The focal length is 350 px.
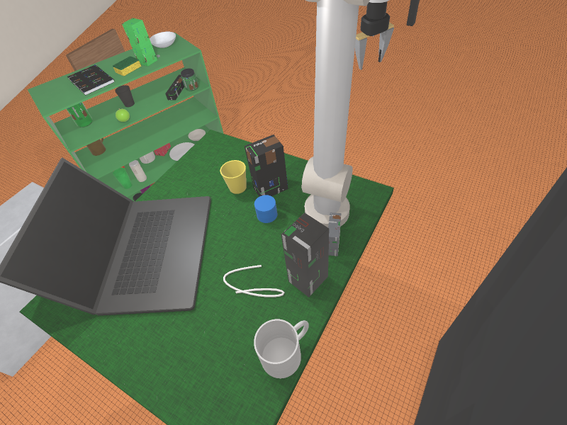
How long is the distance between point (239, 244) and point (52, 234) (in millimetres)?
445

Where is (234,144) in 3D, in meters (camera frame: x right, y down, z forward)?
(-0.168, -0.234, 1.212)

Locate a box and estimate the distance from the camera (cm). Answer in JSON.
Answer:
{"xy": [334, 233], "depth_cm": 83.9}

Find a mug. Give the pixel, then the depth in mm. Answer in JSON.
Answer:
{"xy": [279, 347], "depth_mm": 758}

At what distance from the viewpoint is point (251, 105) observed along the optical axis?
9.359 ft

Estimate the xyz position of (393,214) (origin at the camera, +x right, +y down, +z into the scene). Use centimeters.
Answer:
(63.6, 1.4, 202.4)

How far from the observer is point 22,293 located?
152.5 cm

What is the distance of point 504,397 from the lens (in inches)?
23.44

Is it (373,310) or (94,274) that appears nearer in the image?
(94,274)

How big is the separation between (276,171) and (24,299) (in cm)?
135.1

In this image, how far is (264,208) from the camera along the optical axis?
37.34 inches

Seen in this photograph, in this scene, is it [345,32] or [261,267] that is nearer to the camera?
[345,32]

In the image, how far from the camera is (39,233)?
31.64 inches

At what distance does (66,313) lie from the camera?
85.9cm

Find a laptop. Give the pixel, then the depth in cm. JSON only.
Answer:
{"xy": [108, 248], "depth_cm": 93.3}

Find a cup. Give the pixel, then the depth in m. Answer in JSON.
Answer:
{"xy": [234, 171], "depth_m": 1.066}

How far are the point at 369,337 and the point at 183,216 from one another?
105.9cm

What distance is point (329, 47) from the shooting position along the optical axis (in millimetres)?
627

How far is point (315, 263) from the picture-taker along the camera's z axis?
747 mm

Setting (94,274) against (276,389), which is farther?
(94,274)

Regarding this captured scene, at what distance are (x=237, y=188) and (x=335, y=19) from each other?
0.564 metres
